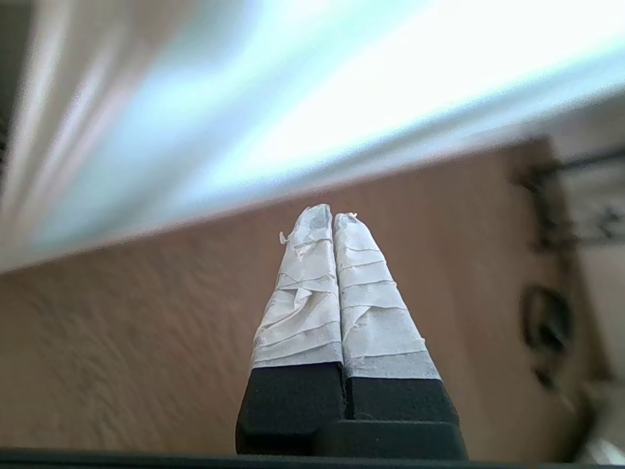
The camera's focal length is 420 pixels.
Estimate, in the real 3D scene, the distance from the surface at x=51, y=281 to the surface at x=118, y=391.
around 216 millimeters
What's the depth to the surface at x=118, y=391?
around 694 millimeters
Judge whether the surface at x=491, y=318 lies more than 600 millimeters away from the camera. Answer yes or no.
yes
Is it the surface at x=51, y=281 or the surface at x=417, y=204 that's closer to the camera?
the surface at x=51, y=281
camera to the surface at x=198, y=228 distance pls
around 853 millimeters
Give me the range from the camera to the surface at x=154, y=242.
around 788 millimeters
